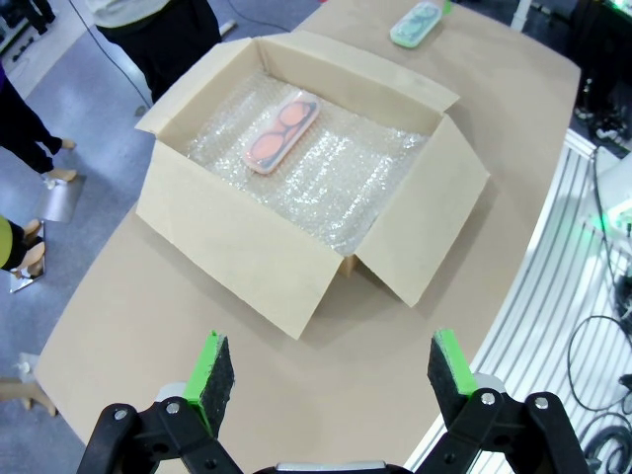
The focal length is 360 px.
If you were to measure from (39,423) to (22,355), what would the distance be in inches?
14.87

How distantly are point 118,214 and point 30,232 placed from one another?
2.032 feet

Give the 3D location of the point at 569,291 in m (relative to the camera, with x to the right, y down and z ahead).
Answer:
(0.519, 0.101, 0.601)

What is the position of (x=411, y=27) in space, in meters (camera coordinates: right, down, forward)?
(0.198, -0.447, 0.633)

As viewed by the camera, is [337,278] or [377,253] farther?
[337,278]

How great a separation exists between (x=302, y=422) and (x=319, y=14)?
810mm

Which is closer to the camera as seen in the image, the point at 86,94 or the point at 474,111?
the point at 474,111

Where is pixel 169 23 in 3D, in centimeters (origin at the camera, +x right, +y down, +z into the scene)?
(-41.3, -61.8, 81.9)

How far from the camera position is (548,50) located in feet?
2.05

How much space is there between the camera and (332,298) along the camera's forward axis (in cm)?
49.7

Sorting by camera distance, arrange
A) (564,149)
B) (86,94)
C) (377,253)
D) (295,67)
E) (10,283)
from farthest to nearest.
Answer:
(86,94)
(10,283)
(564,149)
(295,67)
(377,253)

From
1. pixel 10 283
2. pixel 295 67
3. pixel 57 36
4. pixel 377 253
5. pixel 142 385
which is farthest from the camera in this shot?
pixel 57 36

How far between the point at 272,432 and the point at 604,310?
69.6 cm

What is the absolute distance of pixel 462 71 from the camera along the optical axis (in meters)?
0.61

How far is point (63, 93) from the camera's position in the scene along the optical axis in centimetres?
208.8

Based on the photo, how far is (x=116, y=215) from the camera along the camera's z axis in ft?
5.44

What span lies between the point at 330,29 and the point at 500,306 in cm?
64.2

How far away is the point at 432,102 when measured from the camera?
485 mm

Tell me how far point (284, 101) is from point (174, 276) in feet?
1.16

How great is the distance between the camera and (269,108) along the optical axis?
0.61 m

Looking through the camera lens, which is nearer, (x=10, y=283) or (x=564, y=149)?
(x=564, y=149)

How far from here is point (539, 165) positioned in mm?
534

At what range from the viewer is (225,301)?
1.670 feet
